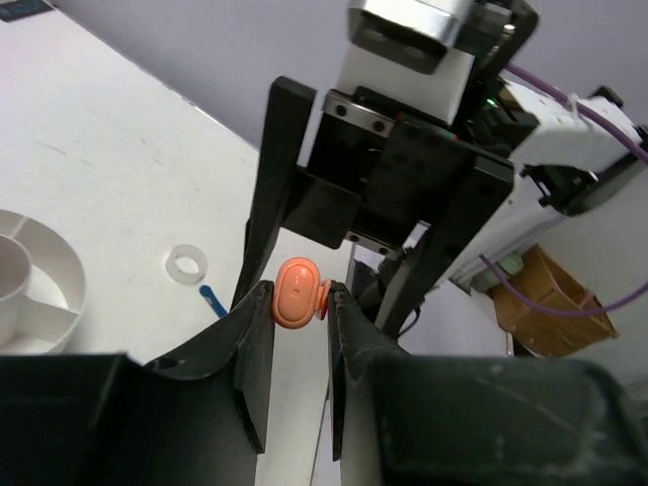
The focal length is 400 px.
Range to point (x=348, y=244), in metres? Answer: Approximately 0.790 m
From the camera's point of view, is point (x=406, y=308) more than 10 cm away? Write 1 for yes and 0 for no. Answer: 1
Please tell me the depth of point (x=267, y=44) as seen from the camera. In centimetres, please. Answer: Approximately 71.1 cm
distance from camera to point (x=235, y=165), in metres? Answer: Approximately 0.717 m
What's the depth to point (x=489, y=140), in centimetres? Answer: Approximately 26.9 cm
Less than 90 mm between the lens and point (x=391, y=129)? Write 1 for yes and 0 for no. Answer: 0
